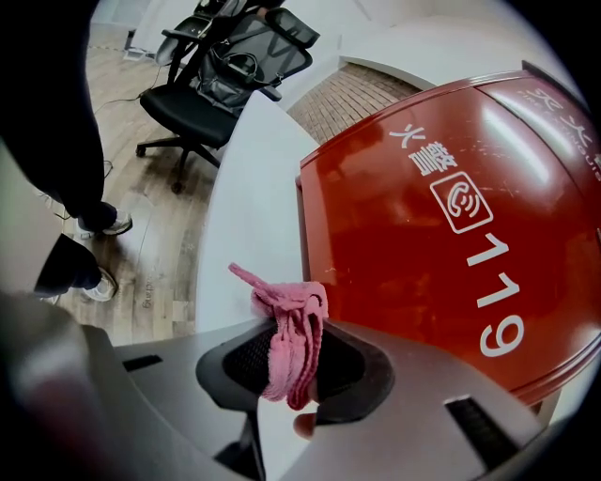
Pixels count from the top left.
In this picture, how far from the camera is the pink cloth at column 286, row 316?

approximately 0.085 metres

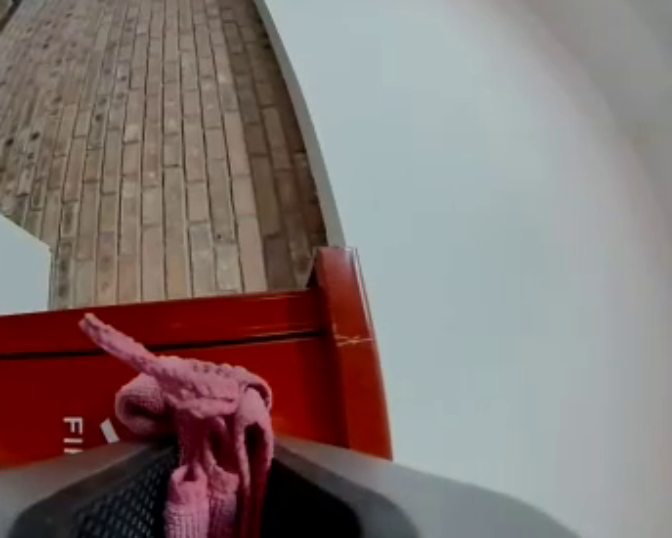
In this picture, how far from the camera is the spot at pixel column 272, row 231?

approximately 0.706 metres

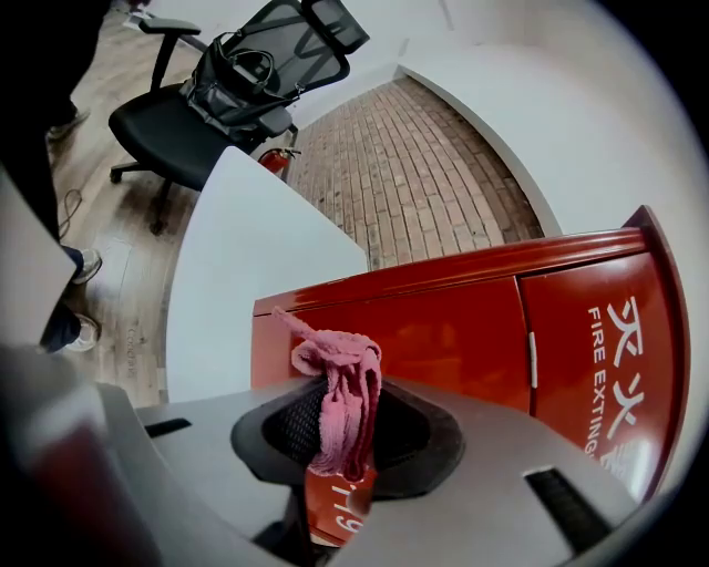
In this picture, how far from the camera is the box at column 465, row 332?

approximately 0.100 metres

